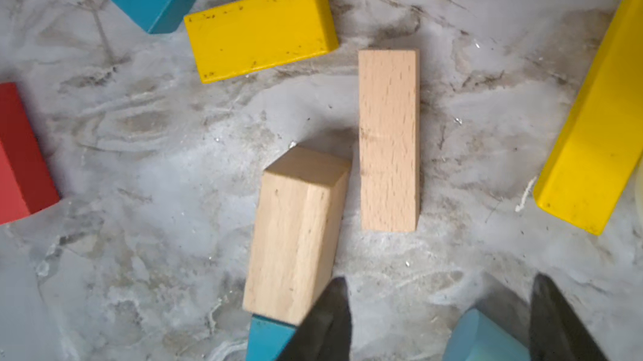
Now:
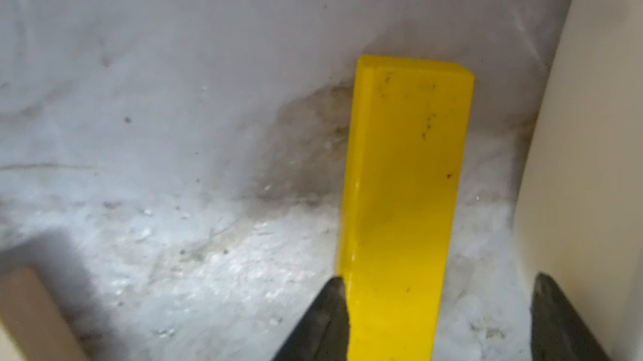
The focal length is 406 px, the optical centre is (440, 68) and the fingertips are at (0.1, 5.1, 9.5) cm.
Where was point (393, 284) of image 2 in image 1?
[603, 148]
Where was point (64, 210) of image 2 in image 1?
[443, 26]
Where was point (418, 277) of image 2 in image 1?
[621, 149]
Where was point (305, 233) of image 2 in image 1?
[550, 98]
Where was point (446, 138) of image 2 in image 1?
out of view
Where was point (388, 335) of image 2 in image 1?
[589, 180]
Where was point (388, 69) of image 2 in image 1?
out of view
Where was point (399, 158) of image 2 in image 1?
[636, 61]
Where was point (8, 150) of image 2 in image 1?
out of view
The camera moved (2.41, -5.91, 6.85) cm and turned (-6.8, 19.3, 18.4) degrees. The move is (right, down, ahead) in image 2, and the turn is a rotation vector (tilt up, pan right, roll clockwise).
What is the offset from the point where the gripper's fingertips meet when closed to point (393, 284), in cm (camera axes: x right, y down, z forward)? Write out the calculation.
Match in image 1: (603, 148)
Lens distortion: small
With the camera's turn undone = (603, 148) rotated by (6.8, -19.3, -18.4) degrees = (467, 65)
Parallax in y = 65 - 284 = -219 px
Pixels from centre = 65 - 68 = -3 px
Depth = (focal length · move down - pixels from centre · move ahead) / parallax = (406 · (-5.91) - (-3) · 6.85) / (-219) = (-2399.46 - (-20.55)) / (-219) = -2378.91 / (-219) = 10.9 cm
Right of the camera ≈ -1.3 cm
Down from the camera ≈ 5.4 cm
Offset = (right, down, depth) - fingertips = (-1.3, 5.4, 10.9) - (0.1, 5.1, 9.5) = (-1.4, 0.3, 1.4) cm
Between the fingers? maybe
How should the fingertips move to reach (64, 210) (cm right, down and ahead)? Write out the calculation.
Match in image 1: (443, 26)
Lens distortion: small
With the camera's turn undone = (443, 26) rotated by (6.8, -19.3, -18.4) degrees = (279, -3)
Parallax in x = 279 - 64 = 215 px
Pixels from centre = 279 - 440 = -161 px
Depth = (focal length · move right - pixels from centre · move ahead) / parallax = (406 · 2.41 - (-161) · 6.85) / 215 = (978.46 - (-1102.85)) / 215 = 2081.31 / 215 = 9.7 cm
Right of the camera ≈ -9.0 cm
Down from the camera ≈ 3.2 cm
Offset = (right, down, depth) - fingertips = (-9.0, 3.2, 9.7) - (0.1, 5.1, 9.5) = (-9.1, -1.9, 0.2) cm
Between the fingers? no
